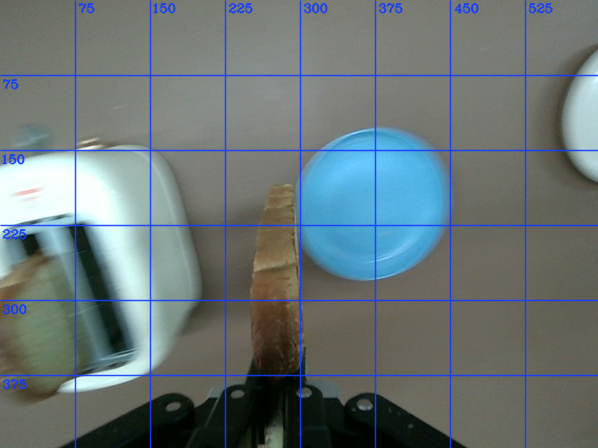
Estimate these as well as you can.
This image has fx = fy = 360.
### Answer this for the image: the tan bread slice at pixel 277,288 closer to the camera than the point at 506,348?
Yes.

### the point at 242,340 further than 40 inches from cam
No.

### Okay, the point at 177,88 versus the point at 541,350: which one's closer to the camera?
Looks like the point at 177,88.

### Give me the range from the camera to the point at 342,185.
Roughly 18.7 inches from the viewpoint.

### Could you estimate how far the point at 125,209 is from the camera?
About 12.6 inches.

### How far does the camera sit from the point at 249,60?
That's 17.2 inches.

